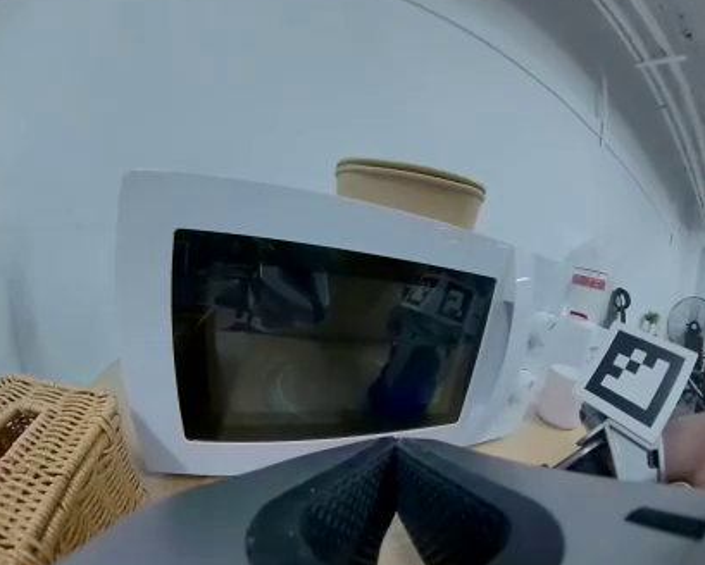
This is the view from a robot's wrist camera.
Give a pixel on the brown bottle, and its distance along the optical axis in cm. no brown bottle in view
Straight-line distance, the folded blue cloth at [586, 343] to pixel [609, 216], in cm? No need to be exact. no folded blue cloth visible
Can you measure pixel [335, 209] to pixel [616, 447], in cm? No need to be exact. 24
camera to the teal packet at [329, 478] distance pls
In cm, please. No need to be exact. no teal packet in view
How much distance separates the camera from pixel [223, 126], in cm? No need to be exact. 80
